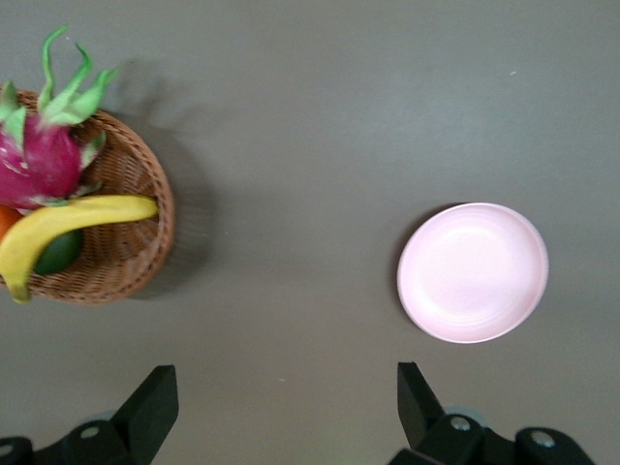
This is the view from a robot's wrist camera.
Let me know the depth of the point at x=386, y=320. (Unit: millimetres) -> 536 millimetres
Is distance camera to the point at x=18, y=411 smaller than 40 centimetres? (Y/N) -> N
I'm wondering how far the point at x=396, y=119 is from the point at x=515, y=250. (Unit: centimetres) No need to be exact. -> 24 centimetres
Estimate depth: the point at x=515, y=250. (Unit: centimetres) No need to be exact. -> 50 centimetres
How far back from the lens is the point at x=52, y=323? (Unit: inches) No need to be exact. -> 22 inches
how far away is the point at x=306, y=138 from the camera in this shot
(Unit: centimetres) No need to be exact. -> 49 centimetres
